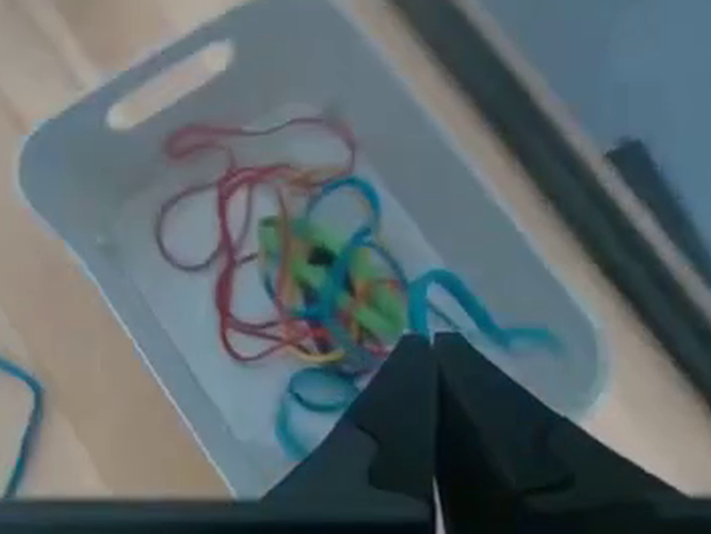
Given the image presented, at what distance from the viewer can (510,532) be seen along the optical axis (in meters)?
0.064

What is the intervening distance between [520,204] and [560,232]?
23mm

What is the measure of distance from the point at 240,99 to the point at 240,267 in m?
0.075

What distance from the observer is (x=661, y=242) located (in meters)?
0.300

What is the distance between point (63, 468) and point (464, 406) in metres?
0.251

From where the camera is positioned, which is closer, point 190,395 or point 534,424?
point 534,424

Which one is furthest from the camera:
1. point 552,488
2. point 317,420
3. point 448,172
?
point 317,420

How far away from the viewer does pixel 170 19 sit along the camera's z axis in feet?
1.085

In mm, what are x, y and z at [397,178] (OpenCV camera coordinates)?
(20, -41, 304)

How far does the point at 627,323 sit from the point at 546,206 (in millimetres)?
66

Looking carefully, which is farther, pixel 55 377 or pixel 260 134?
pixel 260 134

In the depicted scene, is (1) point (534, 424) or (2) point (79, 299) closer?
(1) point (534, 424)

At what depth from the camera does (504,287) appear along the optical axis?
26.8 centimetres

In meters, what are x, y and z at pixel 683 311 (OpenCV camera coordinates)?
(0.146, 0.020, 0.290)

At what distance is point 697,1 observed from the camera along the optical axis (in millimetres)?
1060

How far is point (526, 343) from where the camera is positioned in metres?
0.281

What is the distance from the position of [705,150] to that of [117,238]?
0.960 m

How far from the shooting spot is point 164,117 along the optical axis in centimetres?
26.9

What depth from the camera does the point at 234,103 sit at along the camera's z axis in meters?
0.293

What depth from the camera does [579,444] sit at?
69 mm

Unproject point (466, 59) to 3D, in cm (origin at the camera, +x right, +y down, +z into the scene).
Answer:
(5.6, -10.5, 33.2)

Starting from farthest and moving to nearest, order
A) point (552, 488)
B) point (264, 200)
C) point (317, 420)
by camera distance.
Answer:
point (264, 200) → point (317, 420) → point (552, 488)

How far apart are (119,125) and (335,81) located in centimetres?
9.6
